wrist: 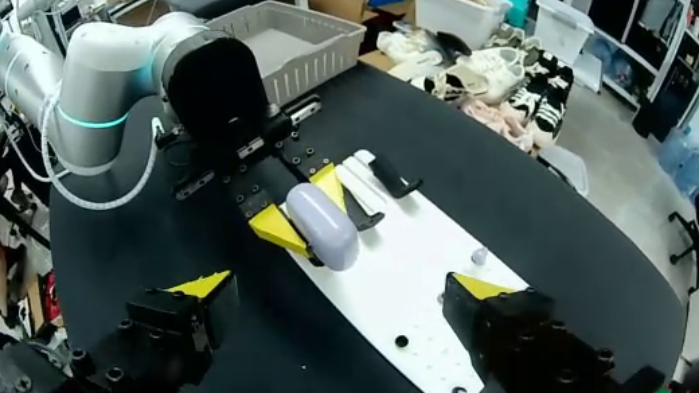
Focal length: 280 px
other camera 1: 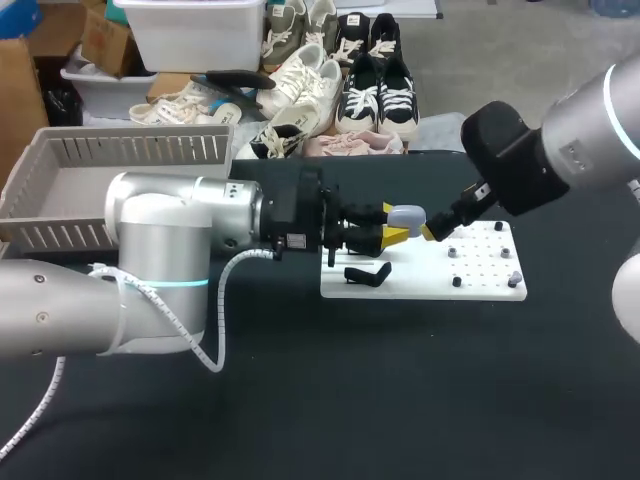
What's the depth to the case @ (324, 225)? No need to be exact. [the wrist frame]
about 0.14 metres
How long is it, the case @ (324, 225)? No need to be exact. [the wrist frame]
about 0.05 metres
